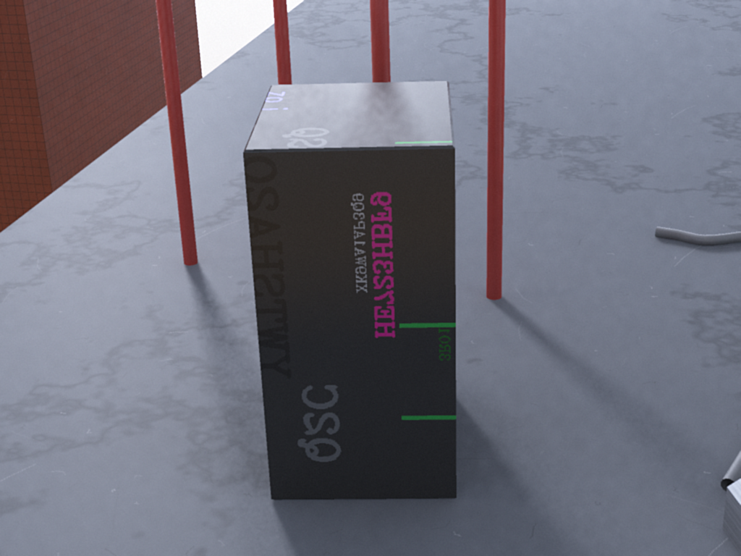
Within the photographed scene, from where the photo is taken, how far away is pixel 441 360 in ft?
1.267

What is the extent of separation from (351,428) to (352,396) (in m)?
0.013

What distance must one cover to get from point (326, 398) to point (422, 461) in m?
0.040

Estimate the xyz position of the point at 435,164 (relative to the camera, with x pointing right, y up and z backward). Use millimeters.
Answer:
(20, 34, -358)

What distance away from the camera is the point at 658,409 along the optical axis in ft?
1.503

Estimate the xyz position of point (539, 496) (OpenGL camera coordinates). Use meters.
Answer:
(0.058, -0.075, -0.408)

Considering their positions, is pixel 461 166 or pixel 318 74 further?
pixel 318 74

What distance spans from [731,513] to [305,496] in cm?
14.1

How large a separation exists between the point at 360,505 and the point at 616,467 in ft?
0.306

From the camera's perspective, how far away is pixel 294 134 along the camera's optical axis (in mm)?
371

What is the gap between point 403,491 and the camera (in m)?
0.408

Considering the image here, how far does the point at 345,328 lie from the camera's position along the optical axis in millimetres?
382

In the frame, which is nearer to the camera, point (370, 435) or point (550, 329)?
point (370, 435)

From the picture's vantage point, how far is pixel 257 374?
0.494 m

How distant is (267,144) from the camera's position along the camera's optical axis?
36.3cm

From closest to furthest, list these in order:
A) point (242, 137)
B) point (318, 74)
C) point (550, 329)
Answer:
1. point (550, 329)
2. point (242, 137)
3. point (318, 74)

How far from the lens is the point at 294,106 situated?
1.312 ft

